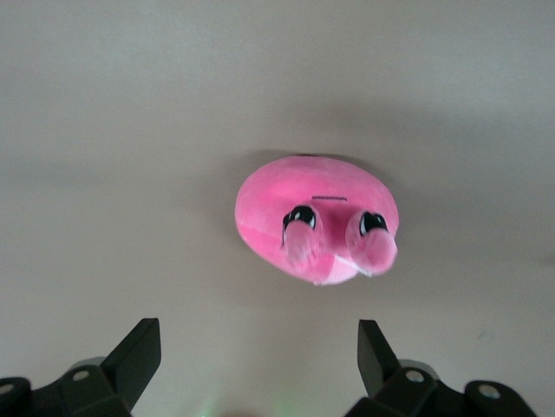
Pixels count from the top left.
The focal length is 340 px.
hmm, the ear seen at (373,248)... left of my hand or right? Right.
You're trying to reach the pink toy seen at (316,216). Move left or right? Right.
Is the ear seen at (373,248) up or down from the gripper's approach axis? Up.
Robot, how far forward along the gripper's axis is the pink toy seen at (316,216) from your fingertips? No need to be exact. 14 cm.
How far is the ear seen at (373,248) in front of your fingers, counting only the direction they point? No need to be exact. 12 cm.
